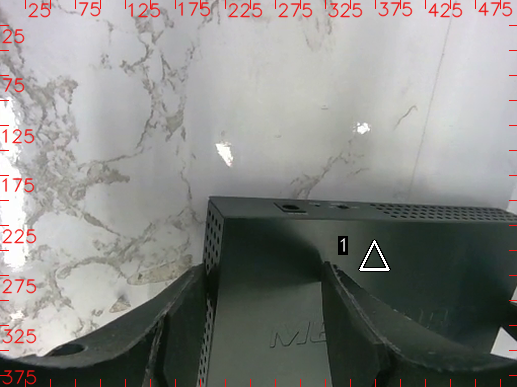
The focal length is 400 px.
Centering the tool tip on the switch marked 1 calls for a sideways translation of 4.4 centimeters to the right.
